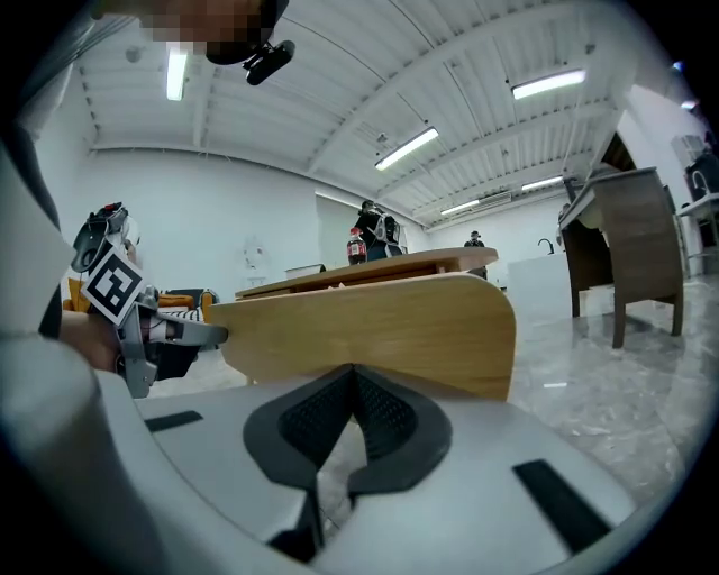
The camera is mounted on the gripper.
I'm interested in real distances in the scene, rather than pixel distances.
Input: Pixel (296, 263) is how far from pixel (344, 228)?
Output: ~1.45 m
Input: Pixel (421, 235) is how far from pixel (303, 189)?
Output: ~4.33 m
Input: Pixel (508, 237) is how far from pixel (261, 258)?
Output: ~6.13 m
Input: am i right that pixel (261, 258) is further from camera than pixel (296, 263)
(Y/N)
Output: N
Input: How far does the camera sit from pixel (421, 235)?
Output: ~5.72 m
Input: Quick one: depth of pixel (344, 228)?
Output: ~3.57 m
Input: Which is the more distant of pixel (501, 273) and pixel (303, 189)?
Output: pixel (501, 273)
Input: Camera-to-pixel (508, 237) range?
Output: ~3.97 m
